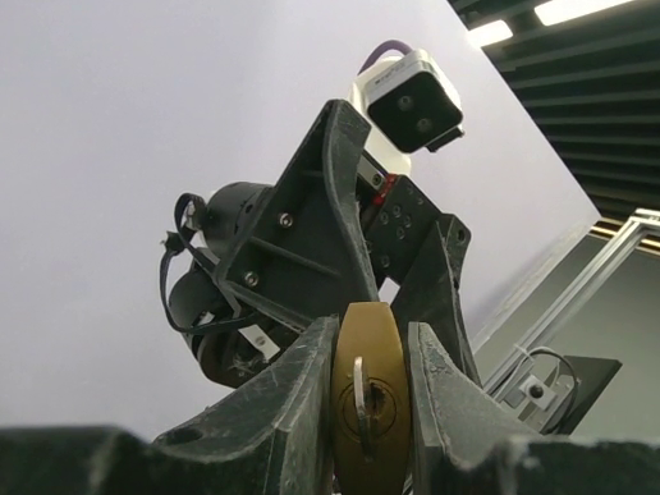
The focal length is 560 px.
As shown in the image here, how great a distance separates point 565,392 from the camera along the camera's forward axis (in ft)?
2.729

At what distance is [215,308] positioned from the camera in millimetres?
355

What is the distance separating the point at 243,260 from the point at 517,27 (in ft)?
10.007

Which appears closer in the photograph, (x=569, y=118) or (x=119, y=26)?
(x=119, y=26)

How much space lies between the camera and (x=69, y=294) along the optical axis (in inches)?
31.23

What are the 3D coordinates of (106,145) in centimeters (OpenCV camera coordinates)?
(-29.1, -13.4, 77.4)

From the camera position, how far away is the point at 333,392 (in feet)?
0.305

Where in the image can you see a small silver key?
(360, 397)

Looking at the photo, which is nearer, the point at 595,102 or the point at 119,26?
the point at 119,26

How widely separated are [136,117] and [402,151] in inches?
22.07

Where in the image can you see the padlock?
[372, 447]

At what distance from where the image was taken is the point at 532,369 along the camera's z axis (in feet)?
2.967

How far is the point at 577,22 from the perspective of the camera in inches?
99.38

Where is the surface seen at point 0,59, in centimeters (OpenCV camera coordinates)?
(-39.8, -22.9, 73.4)

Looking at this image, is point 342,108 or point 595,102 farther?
point 595,102

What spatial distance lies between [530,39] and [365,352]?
124.96 inches

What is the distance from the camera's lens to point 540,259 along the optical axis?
1021 millimetres

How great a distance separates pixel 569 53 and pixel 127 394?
8.652ft

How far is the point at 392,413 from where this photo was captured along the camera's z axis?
0.083 meters
